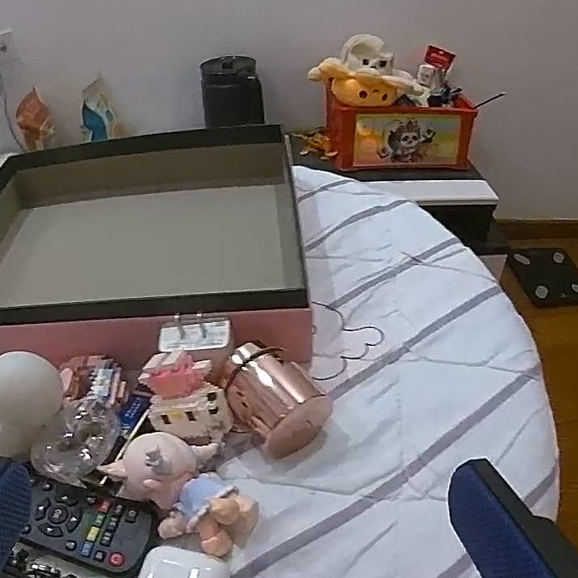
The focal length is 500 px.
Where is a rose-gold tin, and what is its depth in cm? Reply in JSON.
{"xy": [278, 406], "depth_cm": 25.1}
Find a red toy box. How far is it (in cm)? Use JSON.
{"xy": [399, 135], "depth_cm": 101.3}
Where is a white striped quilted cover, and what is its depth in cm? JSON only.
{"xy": [408, 415], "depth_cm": 27.8}
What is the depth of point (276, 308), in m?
0.284
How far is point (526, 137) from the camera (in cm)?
123.5
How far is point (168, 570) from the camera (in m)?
0.212
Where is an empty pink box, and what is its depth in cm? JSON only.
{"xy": [116, 334], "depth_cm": 29.9}
